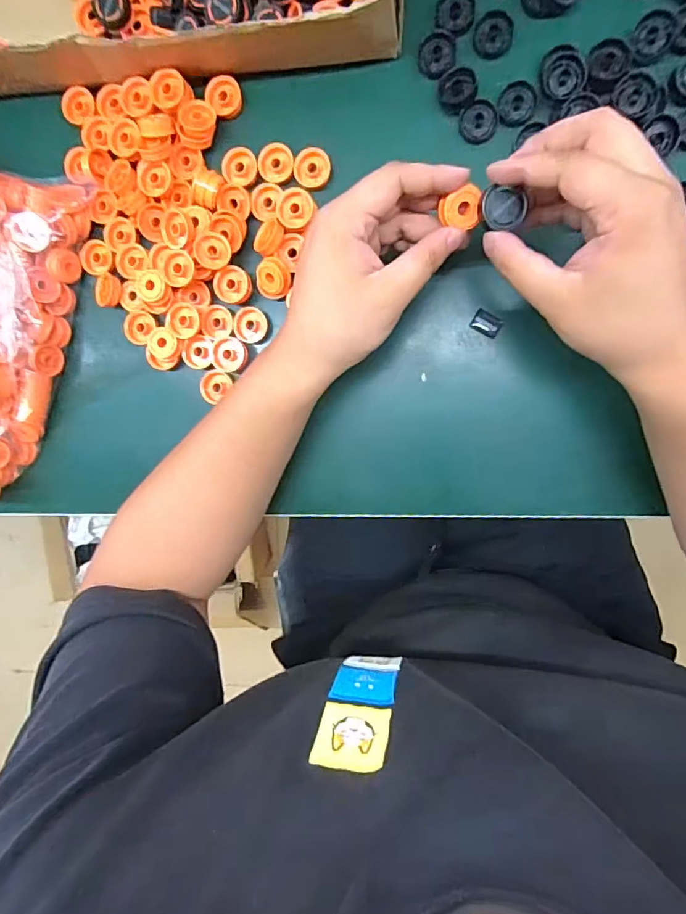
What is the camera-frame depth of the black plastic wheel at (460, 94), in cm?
32.8
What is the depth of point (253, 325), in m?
0.37
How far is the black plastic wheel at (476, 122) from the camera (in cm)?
33.2
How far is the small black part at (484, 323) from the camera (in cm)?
34.8
